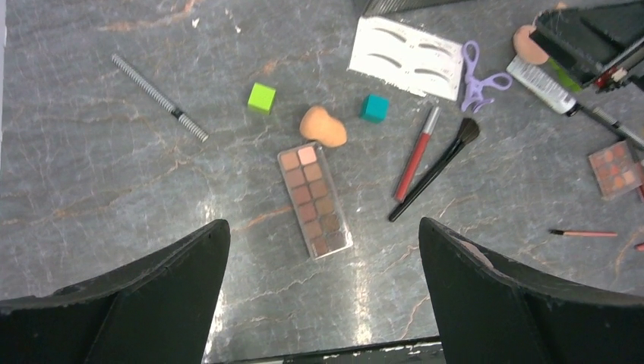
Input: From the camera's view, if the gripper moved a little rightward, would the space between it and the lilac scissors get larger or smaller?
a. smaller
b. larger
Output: a
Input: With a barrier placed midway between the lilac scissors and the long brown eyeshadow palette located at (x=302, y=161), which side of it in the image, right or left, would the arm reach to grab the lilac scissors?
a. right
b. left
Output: a
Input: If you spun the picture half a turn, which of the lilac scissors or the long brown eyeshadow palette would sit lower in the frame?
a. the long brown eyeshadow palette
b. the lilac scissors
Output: b
